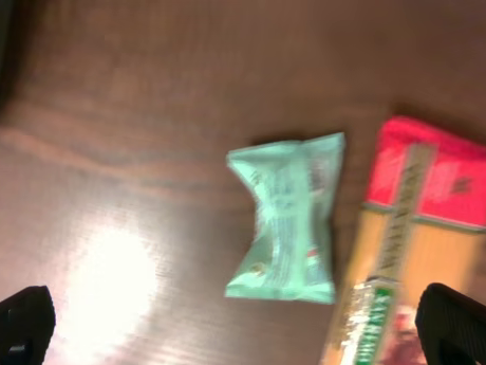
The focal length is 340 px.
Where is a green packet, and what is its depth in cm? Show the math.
Pixel: (287, 169)
Edge pixels: (276, 299), (286, 140)
Size in the image = sqrt((286 - 276)**2 + (299 - 140)**2) = 159 px
True size ~ 12.2 cm
Depth = focal length * true size / size in the image = 340 * 12.2 / 159 = 26.1 cm
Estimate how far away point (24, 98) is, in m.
0.296
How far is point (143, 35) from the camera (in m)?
0.278
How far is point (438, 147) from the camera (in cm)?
23.9
